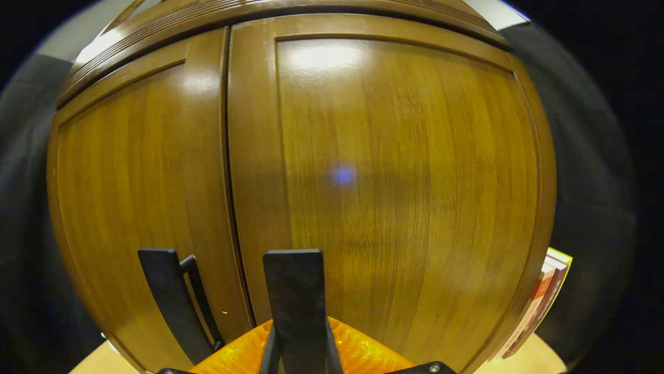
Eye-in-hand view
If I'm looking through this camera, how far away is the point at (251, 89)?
Seen from the camera, the point at (251, 89) lies at a depth of 5.5 inches.
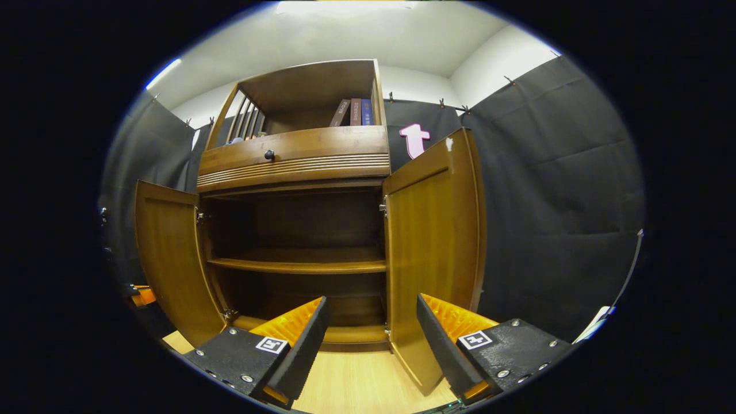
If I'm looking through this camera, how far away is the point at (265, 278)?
Seen from the camera, the point at (265, 278) lies at a depth of 29.5 inches.
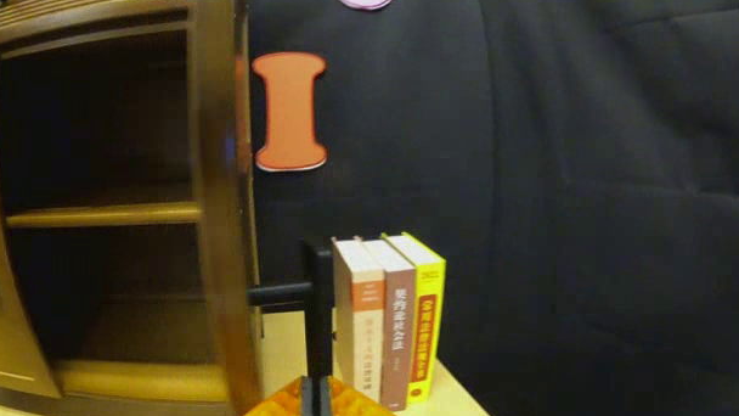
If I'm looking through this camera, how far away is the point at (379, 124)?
Seen from the camera, the point at (379, 124) lies at a depth of 40.0 inches.
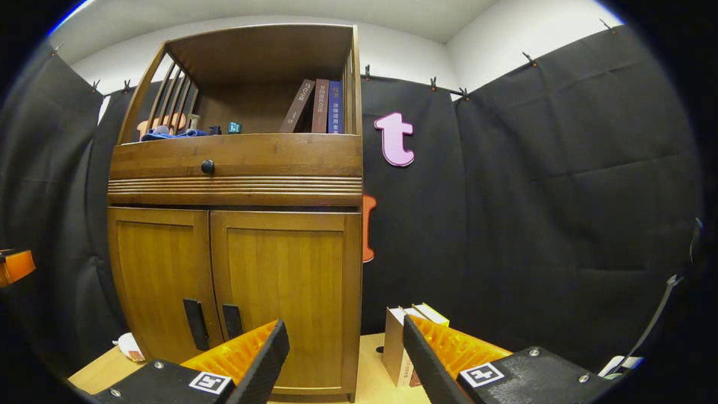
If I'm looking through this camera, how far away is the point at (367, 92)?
Seen from the camera, the point at (367, 92) lies at a depth of 46.5 inches.
